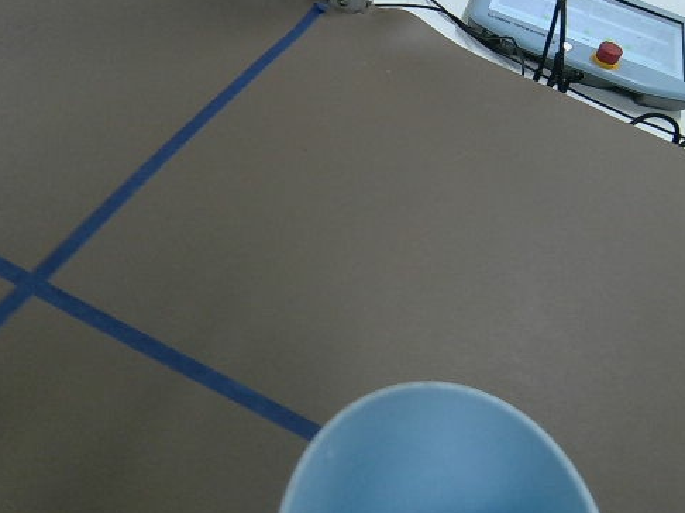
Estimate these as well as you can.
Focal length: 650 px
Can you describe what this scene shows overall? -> A brown surface is marked with two strips of blue tape that cross at the left. A smooth, pale blue rounded object is partly in view at the bottom. At the top right there is a grey device with a red button on a yellow base, with black cables nearby.
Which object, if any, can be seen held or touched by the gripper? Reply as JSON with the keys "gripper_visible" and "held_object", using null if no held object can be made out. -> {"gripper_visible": false, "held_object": null}
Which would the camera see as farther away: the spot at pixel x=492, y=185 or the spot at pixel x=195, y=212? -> The spot at pixel x=492, y=185
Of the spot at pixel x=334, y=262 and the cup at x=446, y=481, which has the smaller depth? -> The cup at x=446, y=481
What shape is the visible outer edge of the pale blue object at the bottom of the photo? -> Its visible edge is a rounded, dome-like curve.
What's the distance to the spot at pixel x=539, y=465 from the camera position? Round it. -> ~17 cm
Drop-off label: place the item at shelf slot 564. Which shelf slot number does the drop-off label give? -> The label gives shelf slot 564.
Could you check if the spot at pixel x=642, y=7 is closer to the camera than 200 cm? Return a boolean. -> True
